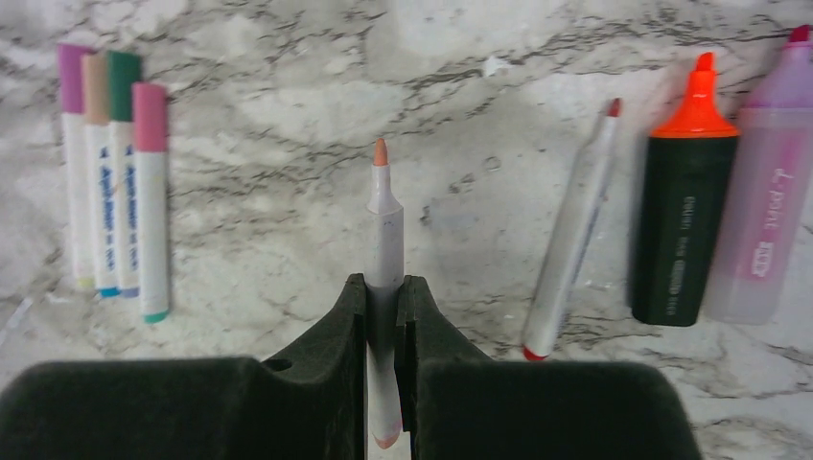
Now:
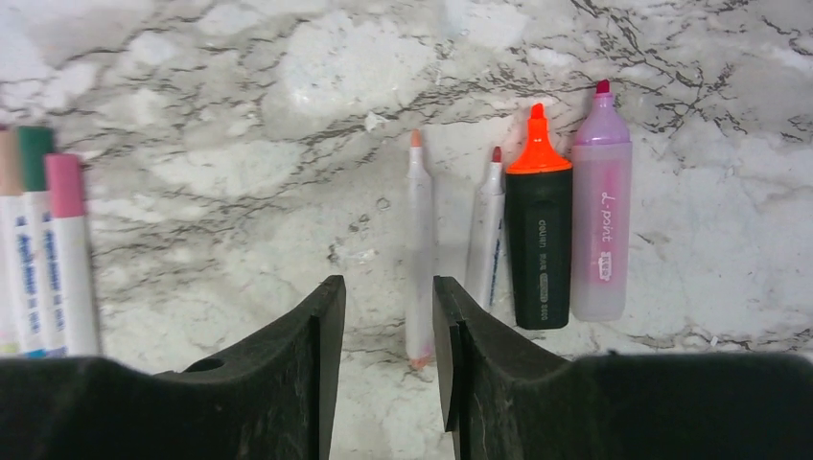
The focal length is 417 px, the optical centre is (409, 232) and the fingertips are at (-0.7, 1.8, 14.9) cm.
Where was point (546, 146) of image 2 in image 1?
[709, 106]
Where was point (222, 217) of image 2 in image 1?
[309, 164]
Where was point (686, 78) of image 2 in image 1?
out of view
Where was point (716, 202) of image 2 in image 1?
out of view
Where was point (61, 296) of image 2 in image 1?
[137, 235]
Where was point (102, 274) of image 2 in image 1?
[178, 216]
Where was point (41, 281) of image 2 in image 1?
[119, 217]
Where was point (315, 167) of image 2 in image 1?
[419, 115]
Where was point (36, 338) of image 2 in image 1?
[111, 276]
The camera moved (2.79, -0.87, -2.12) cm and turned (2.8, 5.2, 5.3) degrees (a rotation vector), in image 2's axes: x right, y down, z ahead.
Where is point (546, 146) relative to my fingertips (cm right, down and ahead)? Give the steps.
In image 1: (709, 106)
Lens distortion: small
Without the rotation = (709, 106) rotated by (-2.8, -5.2, -5.3) degrees = (640, 111)
Shift in x = 640 - 546 = 94 px
Pixels from centre = 640 - 409 = 231 px
Depth = (focal length * move right - pixels from centre * move ahead) / shift = (417 * 2.79 - 231 * (-2.12)) / 94 = (1163.43 - (-489.72)) / 94 = 1653.15 / 94 = 17.6 cm
Right of the camera = (x - centre x) * depth / focal length = (546 - 409) * 17.6 / 417 = 5.8 cm
Down from the camera = (y - centre y) * depth / focal length = (146 - 232) * 17.6 / 417 = -3.6 cm
Offset = (right, down, depth) - fingertips = (5.8, -3.6, 17.6) - (-0.7, 1.8, 14.9) = (6.5, -5.4, 2.7) cm
Would closing now pinch that exact spot? no
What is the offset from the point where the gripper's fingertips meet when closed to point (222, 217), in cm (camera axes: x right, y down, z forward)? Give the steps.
In image 1: (309, 164)
Lens distortion: small
Without the rotation = (309, 164) rotated by (-2.8, -5.2, -5.3) degrees = (264, 195)
Shift in x = 264 - 222 = 42 px
Pixels from centre = 264 - 409 = -145 px
Depth = (focal length * move right - pixels from centre * move ahead) / shift = (417 * 2.79 - (-145) * (-2.12)) / 42 = (1163.43 - 307.4) / 42 = 856.03 / 42 = 20.4 cm
Right of the camera = (x - centre x) * depth / focal length = (222 - 409) * 20.4 / 417 = -9.1 cm
Down from the camera = (y - centre y) * depth / focal length = (217 - 232) * 20.4 / 417 = -0.7 cm
Offset = (right, down, depth) - fingertips = (-9.1, -0.7, 20.4) - (-0.7, 1.8, 14.9) = (-8.4, -2.5, 5.5) cm
Would closing now pinch that exact spot? no
